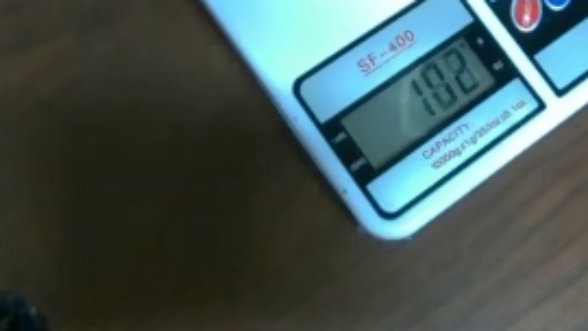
Query: width of the display in m? A rough figure will do. Just the number.
Result: 0.02
Query: Checking: how far is the scale from my camera right now in m? A rough figure will do. Just the number.
Result: 0.24
Query: Not the pixel distance, the real one: how far is the scale at (436, 16) from the display at (447, 81) in m? A rough figure will do. Just the number.
Result: 0.02
Query: How far does the display extend at its longest in m? A rough figure will do. Just the number.
Result: 0.05
Query: Find the depth of the display. Answer in m. A rough figure will do. Just the number.
Result: 0.24
